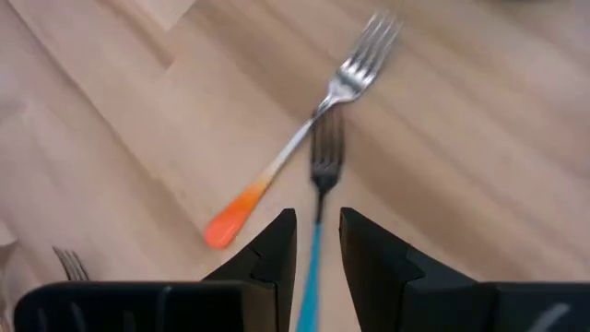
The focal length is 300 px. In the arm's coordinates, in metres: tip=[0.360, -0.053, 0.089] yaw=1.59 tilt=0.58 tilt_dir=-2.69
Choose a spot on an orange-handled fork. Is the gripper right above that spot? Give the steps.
Orange-handled fork: at (237, 214)
Where the gripper would land: (347, 218)
Gap right in the image ≈ -0.079 m
Gap up in the image ≈ 0.003 m
Image right, in the arm's axes = (cos(yaw), sin(yaw)) = (cos(1.59), sin(1.59)) = (-0.019, 1.000)
Image up, in the arm's axes = (-sin(yaw), cos(yaw)) = (-1.000, -0.019)
Move = gap right * image right + gap up * image up = -0.079 * (-0.019, 1.000) + 0.003 * (-1.000, -0.019) = (-0.001, -0.079) m
New position = tip + move = (0.360, -0.053) + (-0.001, -0.079) = (0.359, -0.132) m
Distance to move = sqrt((-0.001)^2 + (-0.079)^2) = 0.079 m
Lined up (within 0.02 m)? 0.079 >= 0.02, so no
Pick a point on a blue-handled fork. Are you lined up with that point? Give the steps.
Blue-handled fork: at (322, 161)
Where the gripper would land: (347, 218)
Gap right in the image ≈ -0.016 m
Gap up in the image ≈ 0.038 m
Image right, in the arm's axes = (cos(yaw), sin(yaw)) = (cos(1.59), sin(1.59)) = (-0.019, 1.000)
Image up, in the arm's axes = (-sin(yaw), cos(yaw)) = (-1.000, -0.019)
Move = gap right * image right + gap up * image up = -0.016 * (-0.019, 1.000) + 0.038 * (-1.000, -0.019) = (-0.038, -0.017) m
New position = tip + move = (0.360, -0.053) + (-0.038, -0.017) = (0.322, -0.070) m
Distance to move = sqrt((-0.038)^2 + (-0.017)^2) = 0.042 m
Lined up (within 0.02 m)? 0.042 >= 0.02, so no
